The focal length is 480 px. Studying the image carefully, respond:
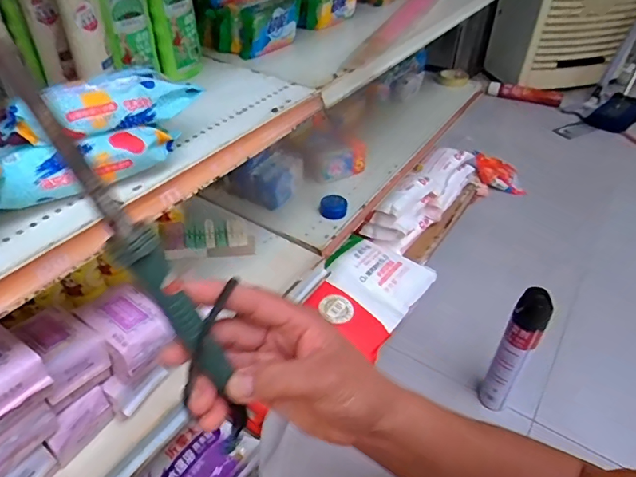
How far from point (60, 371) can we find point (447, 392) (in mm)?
931

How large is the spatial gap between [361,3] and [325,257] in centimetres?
51.4

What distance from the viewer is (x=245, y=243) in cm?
84.6

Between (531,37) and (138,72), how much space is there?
2.138 meters

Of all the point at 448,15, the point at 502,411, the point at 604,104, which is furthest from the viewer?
the point at 604,104

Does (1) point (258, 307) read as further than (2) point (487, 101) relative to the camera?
No

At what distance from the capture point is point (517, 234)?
1699mm

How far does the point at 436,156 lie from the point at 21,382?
126.1 centimetres

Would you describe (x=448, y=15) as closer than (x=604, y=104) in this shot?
Yes

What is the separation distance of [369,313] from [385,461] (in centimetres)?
75.2

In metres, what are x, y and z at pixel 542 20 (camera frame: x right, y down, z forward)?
(0.901, -0.879, 1.964)

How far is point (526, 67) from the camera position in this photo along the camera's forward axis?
2.399 m

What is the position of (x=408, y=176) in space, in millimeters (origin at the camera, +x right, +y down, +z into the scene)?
(254, -175, 1362)

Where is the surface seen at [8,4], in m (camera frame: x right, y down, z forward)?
(-0.349, -0.264, 0.520)

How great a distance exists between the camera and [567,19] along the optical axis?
2.070 meters

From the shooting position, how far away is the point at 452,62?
2277mm

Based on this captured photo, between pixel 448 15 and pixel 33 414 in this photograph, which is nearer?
pixel 33 414

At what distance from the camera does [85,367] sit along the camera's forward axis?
1.696 feet

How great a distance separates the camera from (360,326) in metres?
1.055

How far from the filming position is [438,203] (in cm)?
140.2

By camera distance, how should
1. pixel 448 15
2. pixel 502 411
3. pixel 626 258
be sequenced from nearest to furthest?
pixel 502 411, pixel 448 15, pixel 626 258

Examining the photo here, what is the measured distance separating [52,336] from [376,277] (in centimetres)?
78.6

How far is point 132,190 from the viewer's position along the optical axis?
45.6cm
